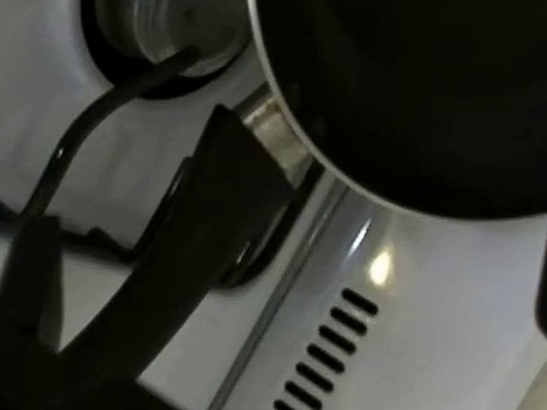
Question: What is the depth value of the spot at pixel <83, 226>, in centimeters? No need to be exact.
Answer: about 36 cm

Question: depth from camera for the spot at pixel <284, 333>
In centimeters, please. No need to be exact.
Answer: about 46 cm

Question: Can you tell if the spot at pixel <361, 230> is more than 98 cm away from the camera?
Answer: no

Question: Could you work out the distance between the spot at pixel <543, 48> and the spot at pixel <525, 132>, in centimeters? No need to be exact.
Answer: about 4 cm

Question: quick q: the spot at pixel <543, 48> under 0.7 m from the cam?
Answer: yes

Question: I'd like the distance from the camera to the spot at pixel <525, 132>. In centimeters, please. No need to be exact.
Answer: about 40 cm

